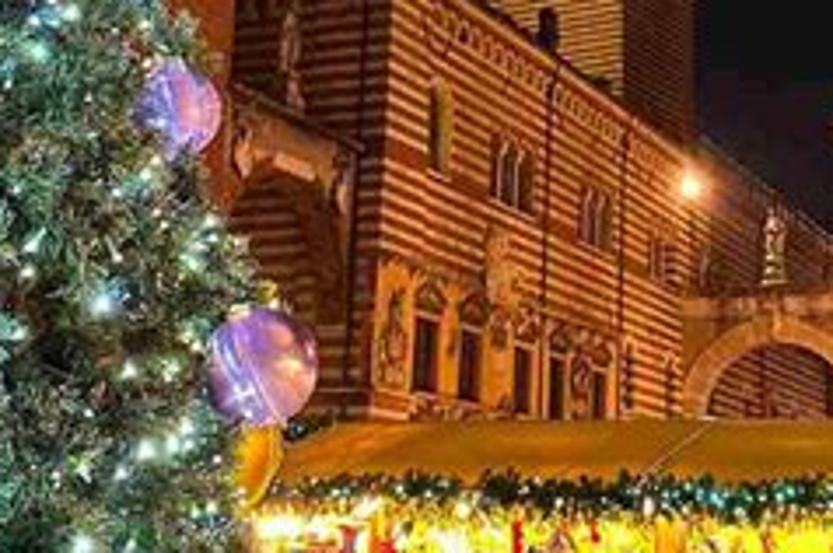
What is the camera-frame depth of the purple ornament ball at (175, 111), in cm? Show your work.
Opposite edges: (146, 74), (216, 136)
Physical size across the view ≈ 19.1 cm
Apparent size = √((216 − 146)² + (136 − 74)²) = 94 px
Focal length ≈ 1420 px
Depth = focal length × physical size / apparent size = 1420 × 19.1 / 94 = 288.5 cm
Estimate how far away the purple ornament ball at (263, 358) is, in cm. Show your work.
Opposite edges: (263, 305), (263, 426)
Physical size across the view ≈ 24.6 cm
Apparent size = 426 − 305 = 121 px
Depth = focal length × physical size / apparent size = 1420 × 24.6 / 121 = 288.7 cm
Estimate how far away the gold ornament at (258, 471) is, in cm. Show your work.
Opposite edges: (253, 425), (253, 506)
Physical size across the view ≈ 17.9 cm
Apparent size = 506 − 425 = 81 px
Depth = focal length × physical size / apparent size = 1420 × 17.9 / 81 = 313.8 cm
